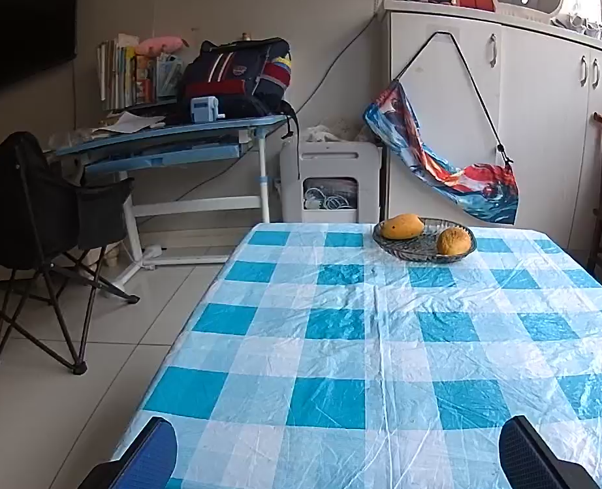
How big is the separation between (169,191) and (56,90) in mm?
834

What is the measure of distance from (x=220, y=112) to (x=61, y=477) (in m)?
1.044

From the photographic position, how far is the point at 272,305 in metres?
0.418

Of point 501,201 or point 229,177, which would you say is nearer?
point 501,201

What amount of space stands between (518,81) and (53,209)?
5.020ft

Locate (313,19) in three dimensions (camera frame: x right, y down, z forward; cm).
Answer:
(2.9, -92.0, 145.2)

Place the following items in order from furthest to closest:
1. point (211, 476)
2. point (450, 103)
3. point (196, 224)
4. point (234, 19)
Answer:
point (196, 224) → point (234, 19) → point (450, 103) → point (211, 476)

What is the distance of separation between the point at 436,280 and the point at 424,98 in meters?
1.039

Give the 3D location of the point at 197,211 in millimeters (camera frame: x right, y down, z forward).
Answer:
(-447, -151, 1706)

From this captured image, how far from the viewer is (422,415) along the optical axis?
0.255 metres

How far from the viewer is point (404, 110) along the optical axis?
128.7 centimetres

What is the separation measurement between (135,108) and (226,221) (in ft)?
2.075

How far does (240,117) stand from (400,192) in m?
0.627

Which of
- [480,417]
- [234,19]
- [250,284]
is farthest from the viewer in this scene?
[234,19]

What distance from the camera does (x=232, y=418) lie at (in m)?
0.262

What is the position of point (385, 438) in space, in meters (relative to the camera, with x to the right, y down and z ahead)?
(0.054, 0.125, 0.236)

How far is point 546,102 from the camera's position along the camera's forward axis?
1.242 m

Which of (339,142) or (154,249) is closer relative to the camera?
(339,142)

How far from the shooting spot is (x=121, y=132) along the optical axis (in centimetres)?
121.0

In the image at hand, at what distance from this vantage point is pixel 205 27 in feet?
4.903

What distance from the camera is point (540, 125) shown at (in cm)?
127.6

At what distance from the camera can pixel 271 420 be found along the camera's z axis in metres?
0.260

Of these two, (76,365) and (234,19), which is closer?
(76,365)
